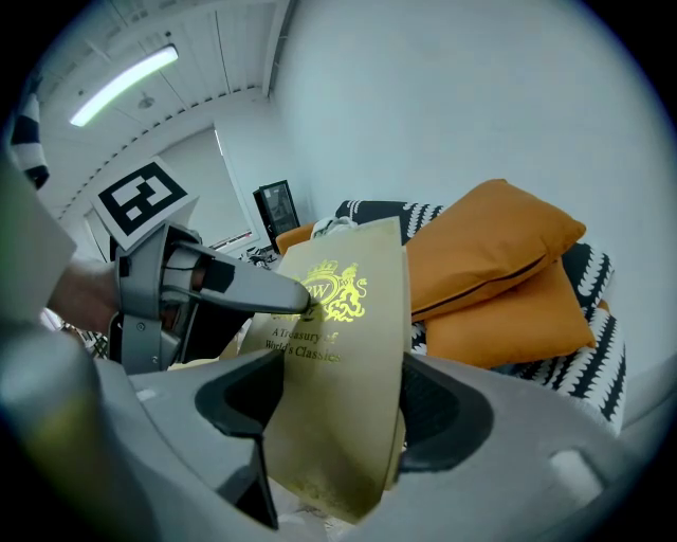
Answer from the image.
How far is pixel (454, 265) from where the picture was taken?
approximately 283 mm
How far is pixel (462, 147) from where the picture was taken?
approximately 382 mm
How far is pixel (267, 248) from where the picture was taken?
approximately 2756 mm
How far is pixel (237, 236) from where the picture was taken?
approximately 2651 mm
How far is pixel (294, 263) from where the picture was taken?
approximately 163 mm
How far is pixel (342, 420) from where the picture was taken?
approximately 81 mm
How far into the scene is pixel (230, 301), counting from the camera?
approximately 85 mm
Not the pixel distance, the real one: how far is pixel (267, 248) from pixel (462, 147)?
approximately 2956 mm
